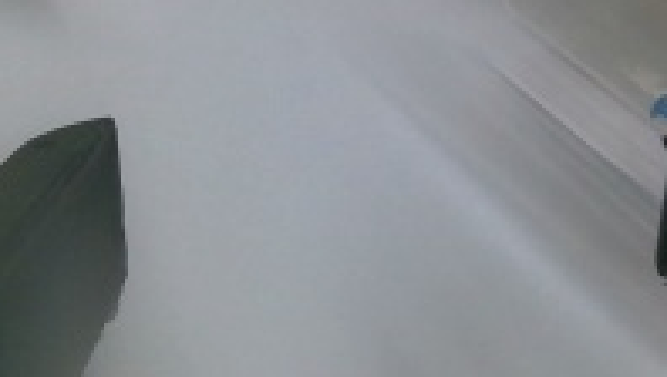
- The point at column 261, row 355 — depth?
- 20 cm
- The white table @ column 173, row 48 — depth?
- 27 cm
- The point at column 183, row 348 — depth?
- 20 cm
- The point at column 527, row 257 — depth?
- 20 cm
- The point at column 584, row 102 — depth?
- 23 cm
